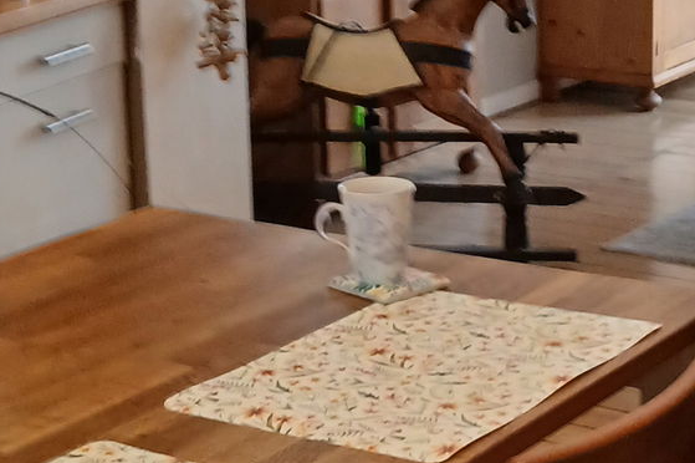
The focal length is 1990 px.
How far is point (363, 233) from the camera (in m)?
2.13
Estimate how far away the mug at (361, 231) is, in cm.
217.4
